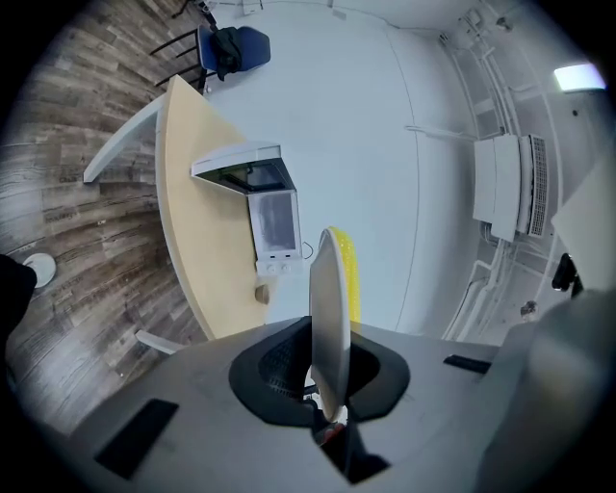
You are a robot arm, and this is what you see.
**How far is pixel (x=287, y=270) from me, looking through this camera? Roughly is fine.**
~67 cm

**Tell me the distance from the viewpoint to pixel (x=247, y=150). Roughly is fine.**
~28 cm

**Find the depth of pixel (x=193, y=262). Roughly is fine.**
~33 cm

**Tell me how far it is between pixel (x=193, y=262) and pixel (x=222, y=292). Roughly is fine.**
~17 cm

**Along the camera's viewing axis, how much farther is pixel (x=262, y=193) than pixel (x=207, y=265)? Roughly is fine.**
~22 cm

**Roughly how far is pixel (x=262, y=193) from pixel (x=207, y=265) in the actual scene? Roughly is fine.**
~37 cm

